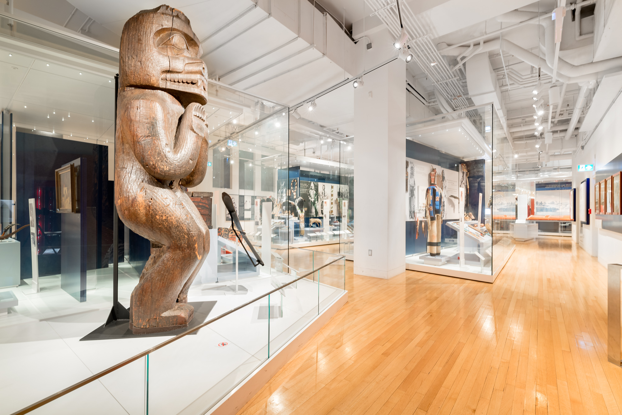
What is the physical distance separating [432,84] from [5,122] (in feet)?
27.2

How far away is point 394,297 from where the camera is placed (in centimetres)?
416

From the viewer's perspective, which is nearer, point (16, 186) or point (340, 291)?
point (16, 186)

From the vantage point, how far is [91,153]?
2.93 metres

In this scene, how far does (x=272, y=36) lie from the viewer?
382 centimetres

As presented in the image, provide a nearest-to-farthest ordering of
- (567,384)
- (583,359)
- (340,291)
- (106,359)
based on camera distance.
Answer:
1. (106,359)
2. (567,384)
3. (583,359)
4. (340,291)

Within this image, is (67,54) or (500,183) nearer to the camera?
(67,54)

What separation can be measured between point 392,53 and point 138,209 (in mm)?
5239

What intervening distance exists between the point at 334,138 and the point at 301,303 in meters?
6.12

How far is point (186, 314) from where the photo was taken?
219cm

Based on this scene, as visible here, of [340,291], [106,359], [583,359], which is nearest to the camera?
[106,359]

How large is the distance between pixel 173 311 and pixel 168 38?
2027 mm

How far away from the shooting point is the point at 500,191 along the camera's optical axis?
6.48 m

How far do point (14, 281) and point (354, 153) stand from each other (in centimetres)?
528

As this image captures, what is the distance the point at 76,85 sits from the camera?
8.96 ft

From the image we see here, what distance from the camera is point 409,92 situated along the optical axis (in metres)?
7.41

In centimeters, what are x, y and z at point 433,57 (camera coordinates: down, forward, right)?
(-290, 548, 236)

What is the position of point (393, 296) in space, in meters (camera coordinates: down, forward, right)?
(1.32, 4.21, 1.22)

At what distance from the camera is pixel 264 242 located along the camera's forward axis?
12.9 ft

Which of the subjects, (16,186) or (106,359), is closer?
(106,359)

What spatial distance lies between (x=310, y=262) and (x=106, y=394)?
2.55 meters

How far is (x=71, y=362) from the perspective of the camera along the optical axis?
5.74ft

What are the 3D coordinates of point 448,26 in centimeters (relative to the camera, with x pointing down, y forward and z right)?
(-289, 453, 220)
